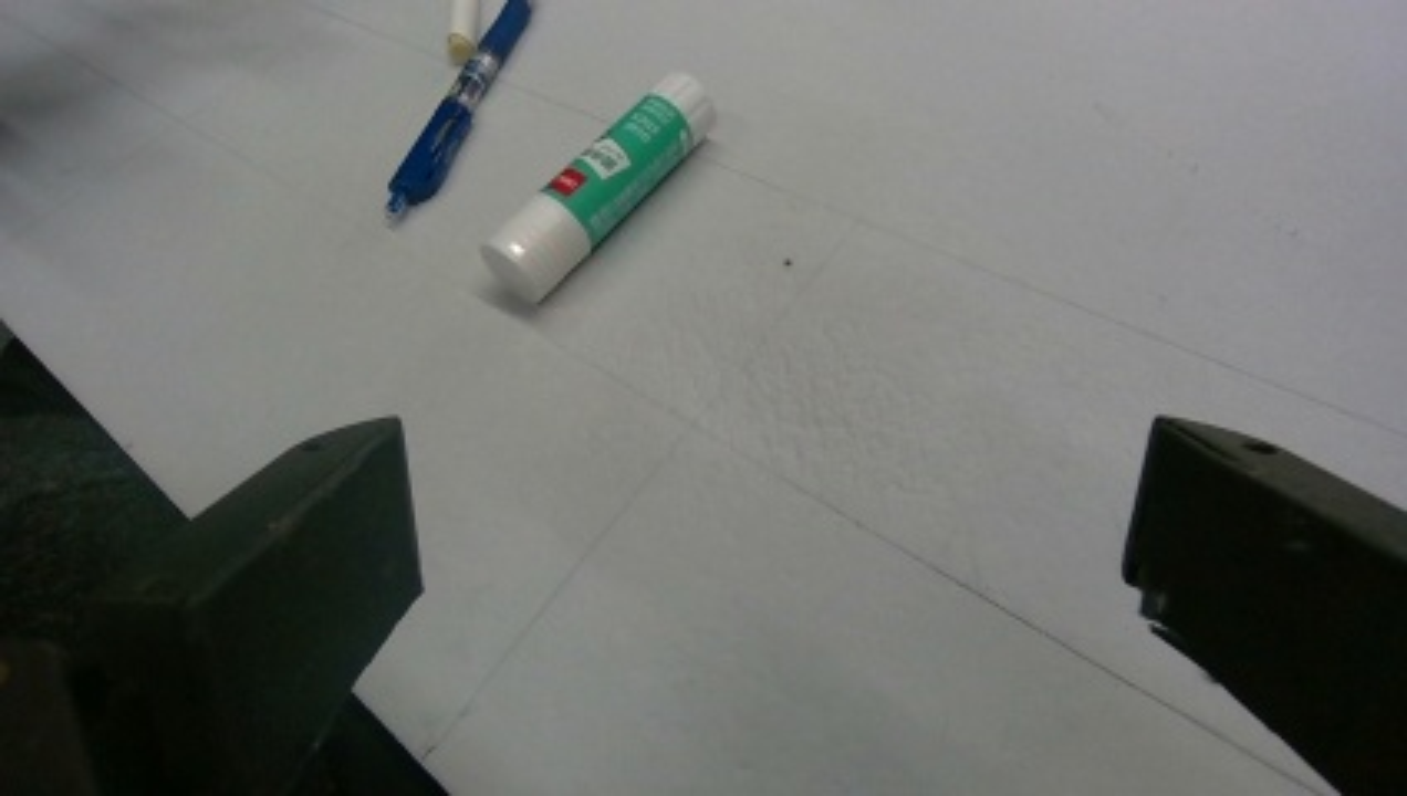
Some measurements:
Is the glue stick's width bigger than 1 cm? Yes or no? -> Yes
